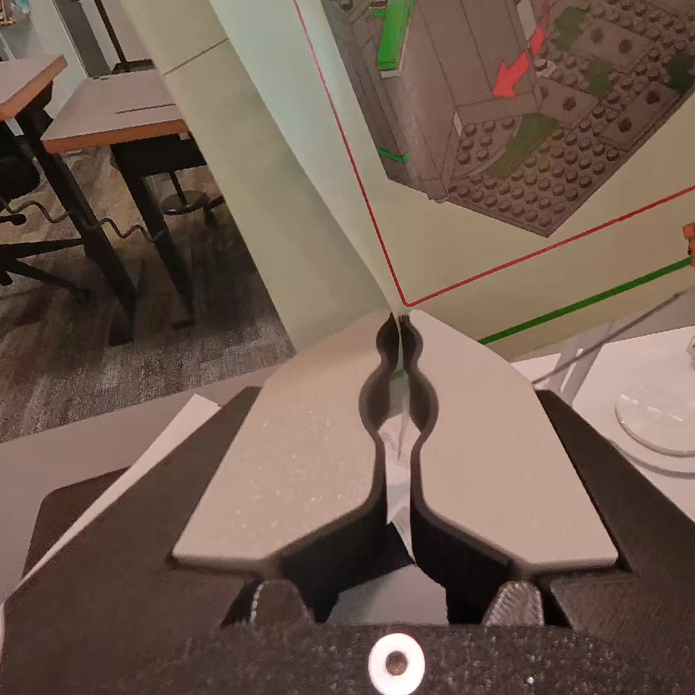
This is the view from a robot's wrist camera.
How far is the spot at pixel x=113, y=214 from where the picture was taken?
101.2 in or so.

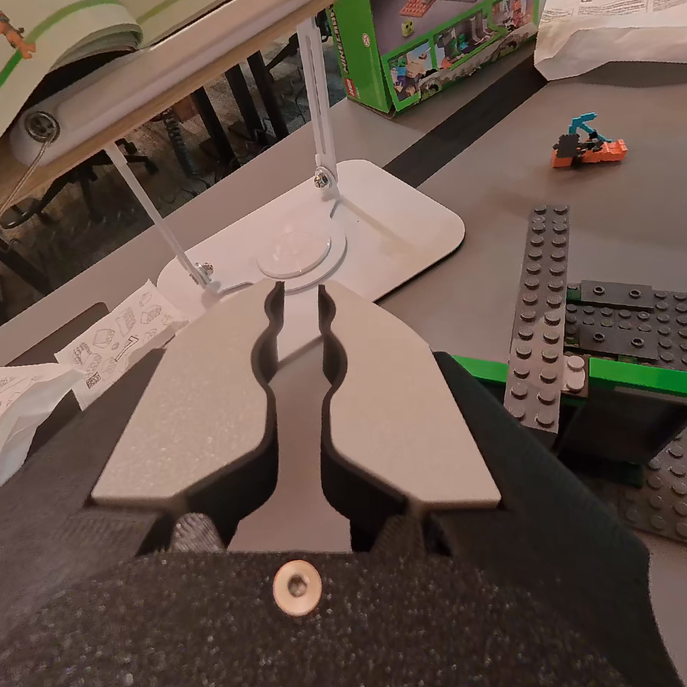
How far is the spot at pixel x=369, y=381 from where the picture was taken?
3.5 in or so.

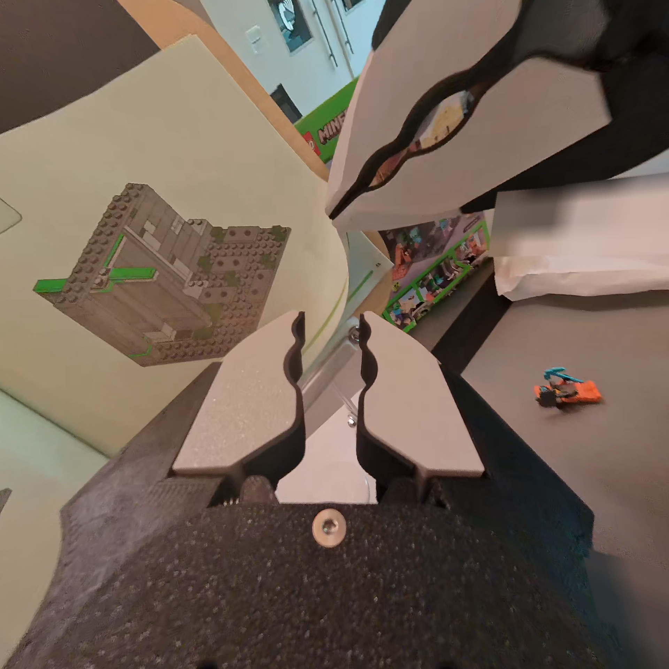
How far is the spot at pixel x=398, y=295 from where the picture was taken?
14.2 in or so.

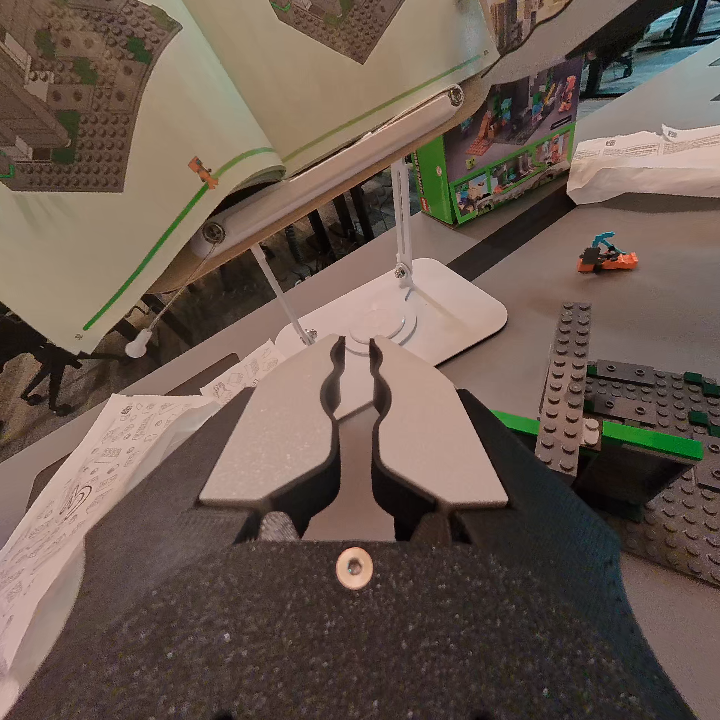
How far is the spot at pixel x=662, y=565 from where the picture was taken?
6.1 in or so.

